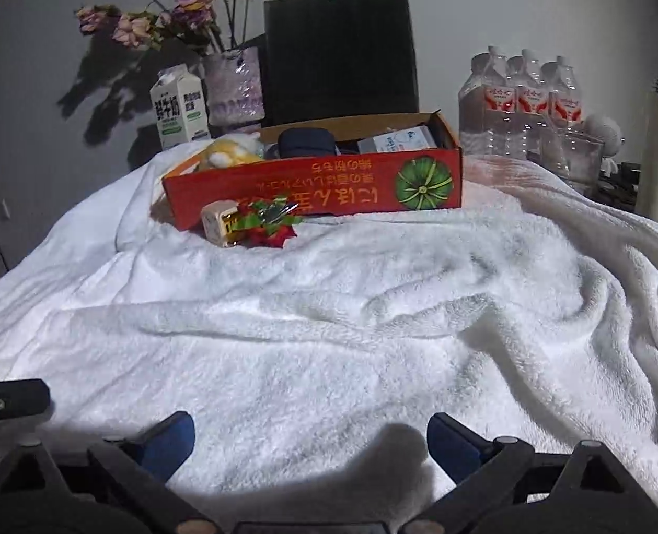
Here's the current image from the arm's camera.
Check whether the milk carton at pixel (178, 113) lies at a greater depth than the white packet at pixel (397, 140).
yes
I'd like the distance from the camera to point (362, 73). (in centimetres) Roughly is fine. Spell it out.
fifty-nine centimetres
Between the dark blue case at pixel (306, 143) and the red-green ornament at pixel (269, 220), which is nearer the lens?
the red-green ornament
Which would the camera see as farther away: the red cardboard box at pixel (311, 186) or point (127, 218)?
point (127, 218)
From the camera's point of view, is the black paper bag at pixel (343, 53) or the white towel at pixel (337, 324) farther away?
the black paper bag
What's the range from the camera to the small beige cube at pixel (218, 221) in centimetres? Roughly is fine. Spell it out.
thirty-seven centimetres
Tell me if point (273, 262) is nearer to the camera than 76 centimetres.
yes
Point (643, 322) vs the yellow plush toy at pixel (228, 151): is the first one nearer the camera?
yes
